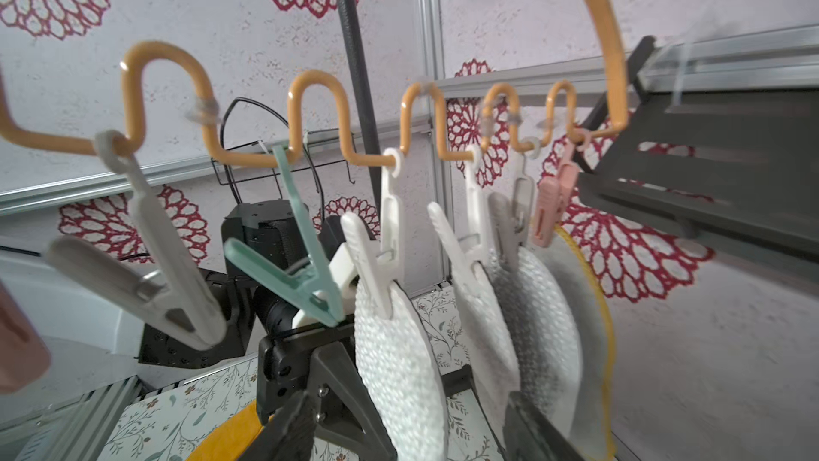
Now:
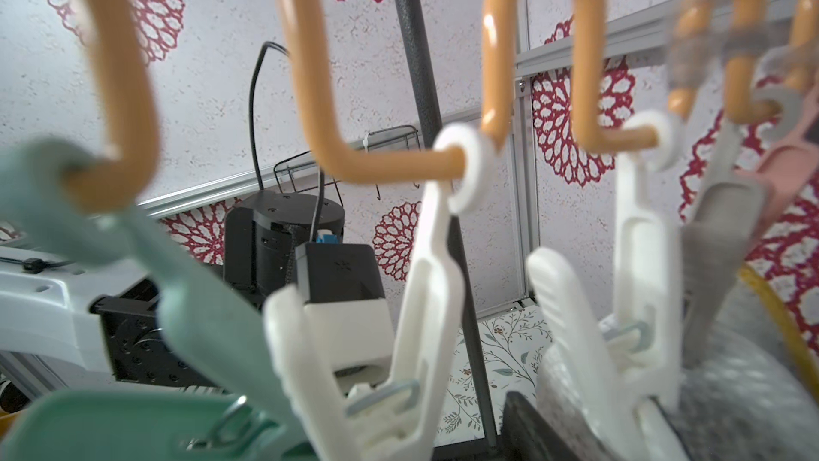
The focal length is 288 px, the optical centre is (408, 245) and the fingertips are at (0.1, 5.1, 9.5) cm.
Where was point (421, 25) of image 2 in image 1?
[362, 58]
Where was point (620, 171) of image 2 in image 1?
[467, 172]
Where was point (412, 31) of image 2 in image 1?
[356, 64]
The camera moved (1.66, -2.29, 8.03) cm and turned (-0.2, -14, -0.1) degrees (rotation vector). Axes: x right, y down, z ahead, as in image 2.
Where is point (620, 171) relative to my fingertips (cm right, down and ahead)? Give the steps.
Match in image 1: (467, 172)
Lens distortion: small
Without the rotation = (467, 172) rotated by (0.2, 14, 0.1) degrees = (546, 165)
Parallax in x = 546 - 620 = -74 px
Pixels from centre = 546 - 408 = 138 px
Depth = (focal length * move right - pixels from centre * move ahead) / parallax = (288 * 1.66 - 138 * 8.03) / (-74) = (478.08 - 1108.14) / (-74) = -630.06 / (-74) = 8.5 cm
Right of the camera = (x - centre x) * depth / focal length = (620 - 408) * 8.5 / 288 = 6.3 cm
Down from the camera = (y - centre y) * depth / focal length = (171 - 245) * 8.5 / 288 = -2.2 cm
From the fingertips = (right, down, depth) - fingertips = (6.3, -2.2, 8.5) - (0.1, 5.1, 9.5) = (6.2, -7.3, -1.0) cm
Would closing now pinch that exact spot? no
